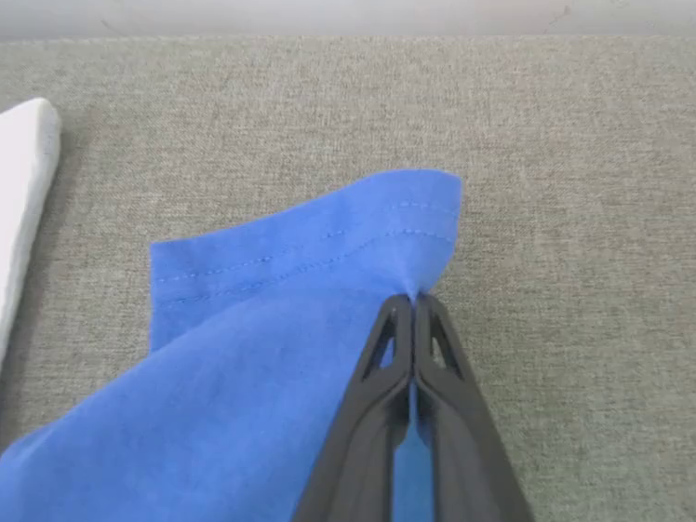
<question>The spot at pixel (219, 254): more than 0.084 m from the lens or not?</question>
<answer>Yes.</answer>
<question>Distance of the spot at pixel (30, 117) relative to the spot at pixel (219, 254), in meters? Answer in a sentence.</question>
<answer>The distance of the spot at pixel (219, 254) from the spot at pixel (30, 117) is about 0.097 m.</answer>
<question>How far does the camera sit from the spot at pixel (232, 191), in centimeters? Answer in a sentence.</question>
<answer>The spot at pixel (232, 191) lies at roughly 17.6 cm from the camera.</answer>
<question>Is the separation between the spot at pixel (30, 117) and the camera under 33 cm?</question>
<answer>Yes.</answer>
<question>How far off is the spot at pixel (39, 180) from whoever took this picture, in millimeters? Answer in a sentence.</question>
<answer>The camera sees the spot at pixel (39, 180) at a depth of 181 mm.</answer>
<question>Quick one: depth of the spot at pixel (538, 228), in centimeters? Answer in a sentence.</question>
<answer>The depth of the spot at pixel (538, 228) is 16.0 cm.</answer>
